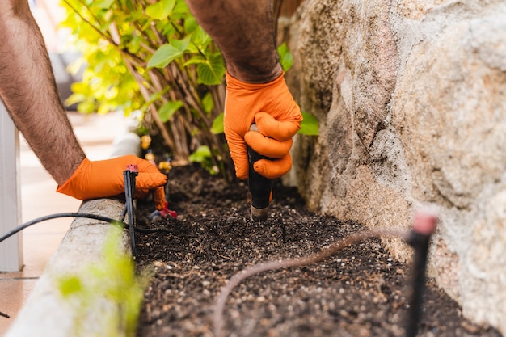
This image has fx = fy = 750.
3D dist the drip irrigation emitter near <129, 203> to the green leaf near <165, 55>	252 mm
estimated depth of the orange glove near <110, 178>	1113 mm
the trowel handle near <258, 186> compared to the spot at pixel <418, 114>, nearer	The spot at pixel <418, 114>
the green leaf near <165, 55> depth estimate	1139 mm
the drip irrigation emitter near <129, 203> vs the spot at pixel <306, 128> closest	The drip irrigation emitter near <129, 203>
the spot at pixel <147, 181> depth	1118 mm
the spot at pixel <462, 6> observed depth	876 mm
